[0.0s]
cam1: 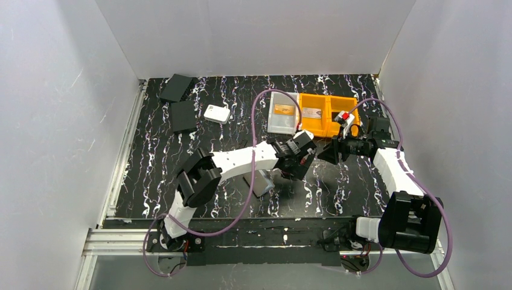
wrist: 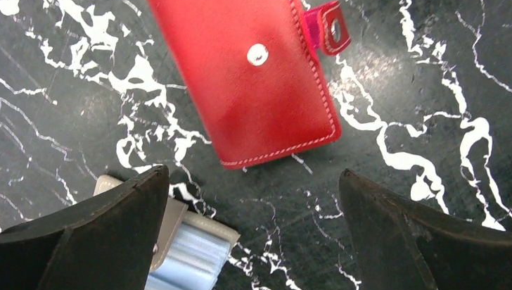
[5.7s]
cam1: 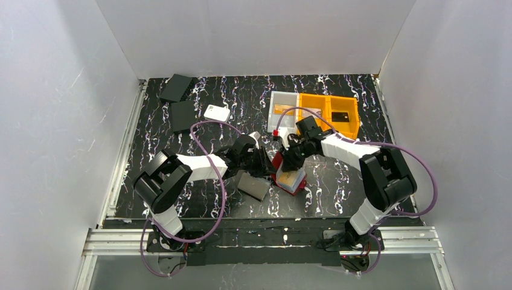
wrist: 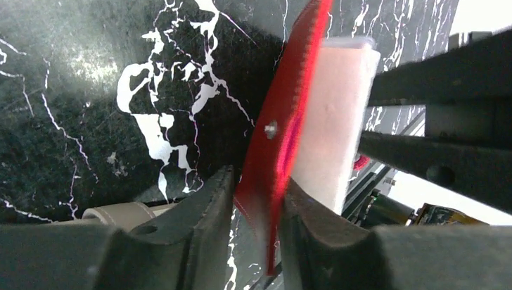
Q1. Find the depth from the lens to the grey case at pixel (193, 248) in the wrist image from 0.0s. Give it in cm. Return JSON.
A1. {"value_cm": 20.4}

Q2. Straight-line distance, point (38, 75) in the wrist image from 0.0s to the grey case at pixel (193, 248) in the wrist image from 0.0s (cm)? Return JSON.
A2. {"value_cm": 14.6}

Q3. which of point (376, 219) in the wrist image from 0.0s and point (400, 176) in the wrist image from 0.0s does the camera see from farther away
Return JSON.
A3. {"value": "point (400, 176) in the wrist image from 0.0s"}

